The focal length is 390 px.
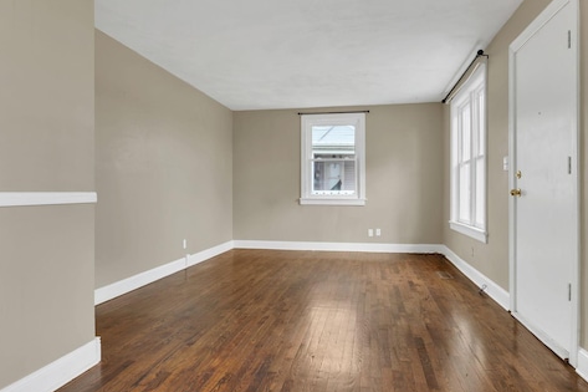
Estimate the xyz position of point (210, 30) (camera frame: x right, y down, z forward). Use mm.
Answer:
(-753, -1495, 3487)

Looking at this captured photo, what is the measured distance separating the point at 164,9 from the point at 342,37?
1.60 meters

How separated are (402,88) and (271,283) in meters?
3.28

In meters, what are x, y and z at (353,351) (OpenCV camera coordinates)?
(0.38, 0.99, 2.53)

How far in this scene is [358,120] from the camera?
21.9 ft

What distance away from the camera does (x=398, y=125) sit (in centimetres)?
656

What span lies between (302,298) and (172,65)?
298 centimetres

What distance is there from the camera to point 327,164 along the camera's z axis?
22.5ft

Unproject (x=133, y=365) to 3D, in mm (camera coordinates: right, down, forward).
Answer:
(-946, 995, 2323)

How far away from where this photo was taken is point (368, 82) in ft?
17.0

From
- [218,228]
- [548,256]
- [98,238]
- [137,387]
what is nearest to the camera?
[137,387]

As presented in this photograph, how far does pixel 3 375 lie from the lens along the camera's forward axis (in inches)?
69.4

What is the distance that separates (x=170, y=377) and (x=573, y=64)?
2.88 metres

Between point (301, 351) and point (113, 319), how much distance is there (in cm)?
161

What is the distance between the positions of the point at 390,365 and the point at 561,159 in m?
1.62

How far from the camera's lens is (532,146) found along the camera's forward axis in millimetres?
2812

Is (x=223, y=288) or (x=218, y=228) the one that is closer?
(x=223, y=288)

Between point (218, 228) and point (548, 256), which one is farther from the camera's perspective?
point (218, 228)

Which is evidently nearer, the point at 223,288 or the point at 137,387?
the point at 137,387

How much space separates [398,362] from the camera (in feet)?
7.76

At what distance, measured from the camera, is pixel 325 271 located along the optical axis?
198 inches

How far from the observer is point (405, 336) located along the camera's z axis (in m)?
2.79

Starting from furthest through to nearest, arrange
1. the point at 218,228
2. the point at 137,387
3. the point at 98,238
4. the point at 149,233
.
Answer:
the point at 218,228, the point at 149,233, the point at 98,238, the point at 137,387
